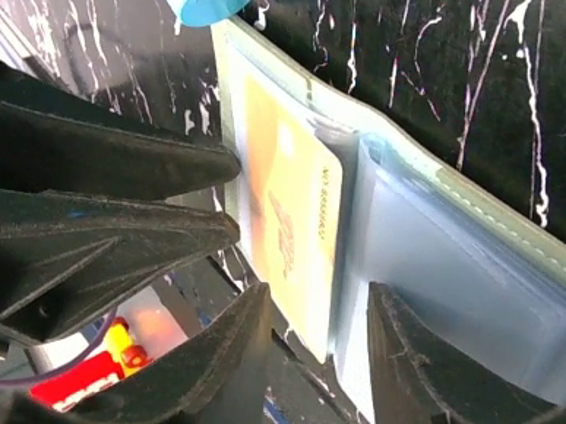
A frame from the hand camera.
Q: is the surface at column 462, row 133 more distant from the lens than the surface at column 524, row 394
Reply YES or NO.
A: YES
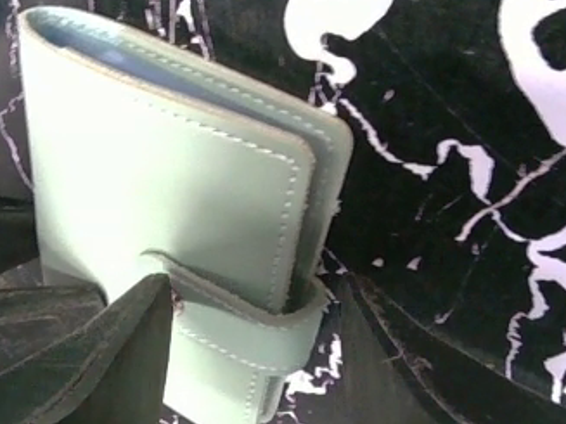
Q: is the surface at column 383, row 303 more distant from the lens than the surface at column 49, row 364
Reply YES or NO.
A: YES
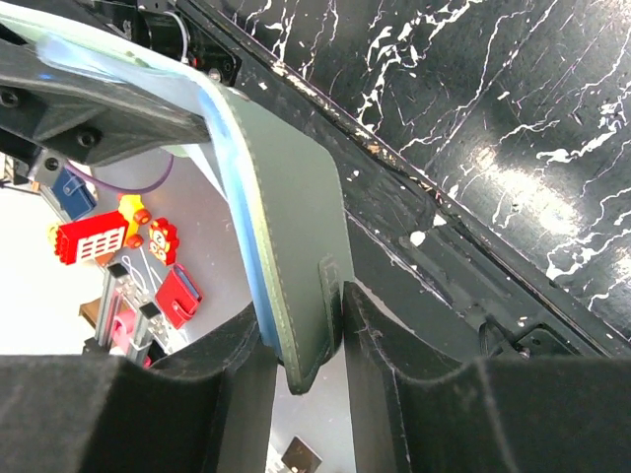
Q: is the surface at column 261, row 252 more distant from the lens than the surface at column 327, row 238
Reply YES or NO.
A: NO
